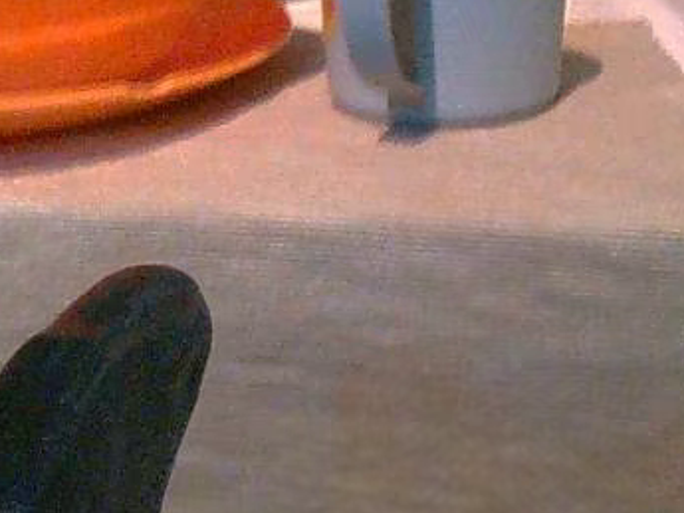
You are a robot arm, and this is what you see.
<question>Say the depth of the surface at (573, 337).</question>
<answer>The surface at (573, 337) sits about 18.0 cm away.</answer>
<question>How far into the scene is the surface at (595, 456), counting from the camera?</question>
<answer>Around 19.6 cm.</answer>
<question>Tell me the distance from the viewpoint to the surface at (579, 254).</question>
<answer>It's 17.1 cm away.</answer>
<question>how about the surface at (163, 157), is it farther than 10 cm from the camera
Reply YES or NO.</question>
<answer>YES</answer>
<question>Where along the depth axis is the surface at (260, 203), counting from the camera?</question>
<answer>It's about 19.1 cm away.</answer>
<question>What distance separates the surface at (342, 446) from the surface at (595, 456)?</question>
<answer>Around 6.5 cm.</answer>
